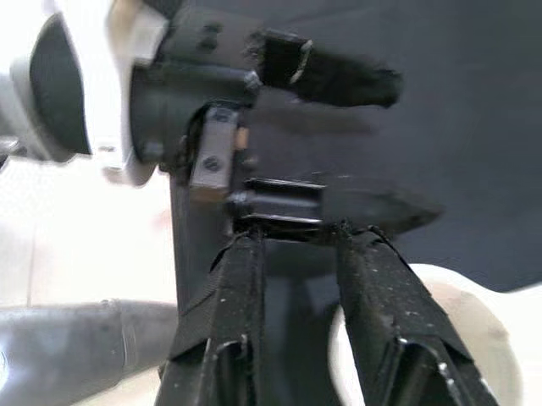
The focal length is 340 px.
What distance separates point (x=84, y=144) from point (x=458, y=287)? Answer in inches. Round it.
Around 6 inches.
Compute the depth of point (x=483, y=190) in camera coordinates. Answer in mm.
About 174 millimetres.
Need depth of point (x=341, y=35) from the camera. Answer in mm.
That's 226 millimetres.
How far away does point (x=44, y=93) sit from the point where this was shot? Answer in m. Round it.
Point (x=44, y=93) sits about 0.10 metres away.
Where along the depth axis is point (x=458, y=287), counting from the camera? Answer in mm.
It's roughly 140 millimetres from the lens.
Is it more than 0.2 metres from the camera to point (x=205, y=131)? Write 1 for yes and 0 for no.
0
